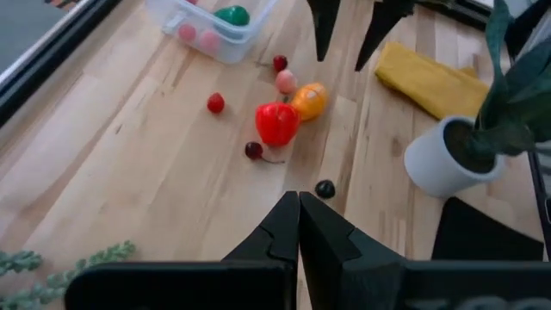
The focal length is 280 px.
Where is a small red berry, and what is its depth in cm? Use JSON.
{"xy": [215, 103], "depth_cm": 36.3}
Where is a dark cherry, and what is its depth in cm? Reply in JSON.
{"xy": [324, 186], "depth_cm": 34.8}
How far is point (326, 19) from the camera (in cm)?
31.4
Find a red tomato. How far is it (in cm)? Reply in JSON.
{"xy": [278, 116], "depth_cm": 33.9}
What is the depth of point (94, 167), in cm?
31.0
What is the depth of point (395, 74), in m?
0.47
